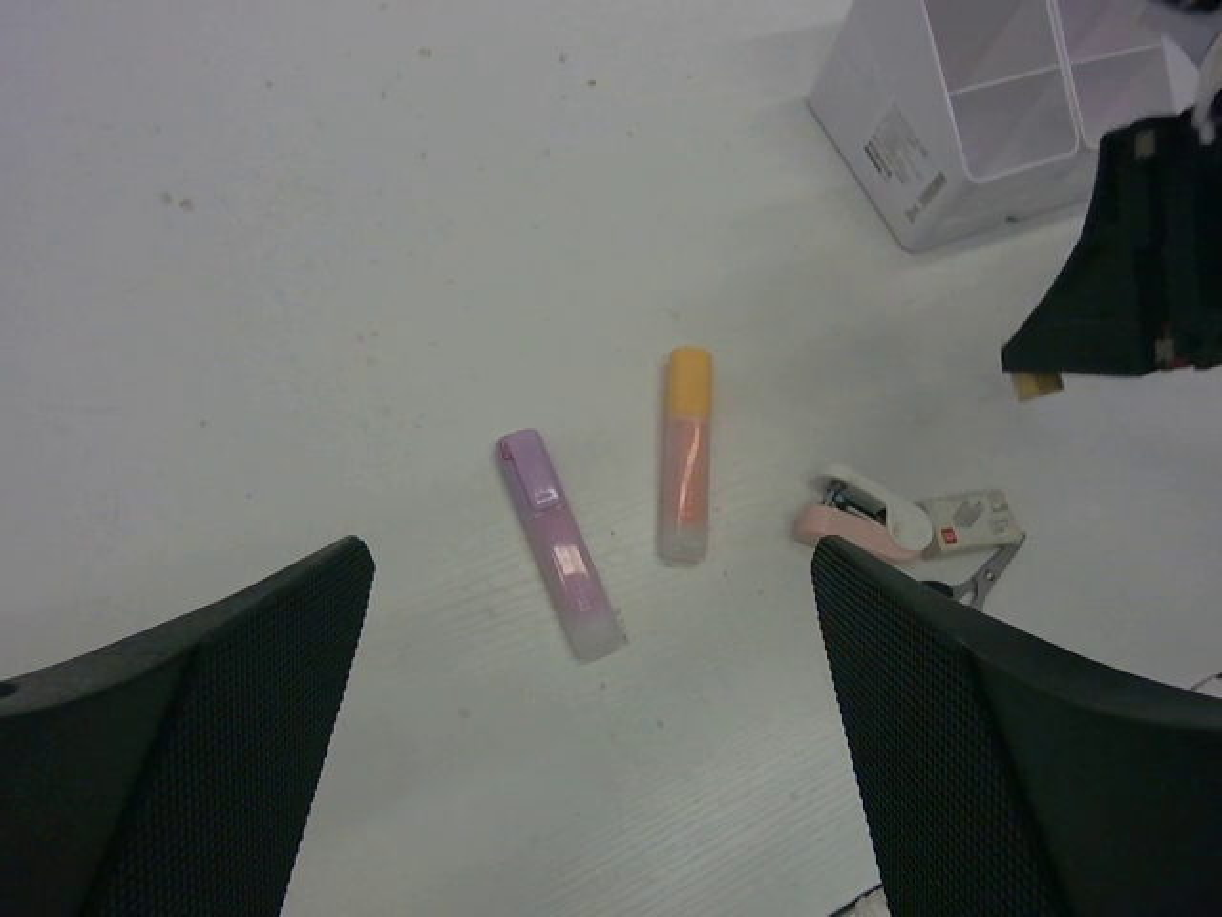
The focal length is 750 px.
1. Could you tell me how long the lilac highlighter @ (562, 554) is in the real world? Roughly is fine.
I'd put the lilac highlighter @ (562, 554) at 12 centimeters.
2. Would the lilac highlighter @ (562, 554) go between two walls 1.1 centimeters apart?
Nope.
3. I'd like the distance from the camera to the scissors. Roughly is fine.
Close to 41 centimeters.
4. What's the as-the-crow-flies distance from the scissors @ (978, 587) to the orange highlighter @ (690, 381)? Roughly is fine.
Around 20 centimeters, point to point.
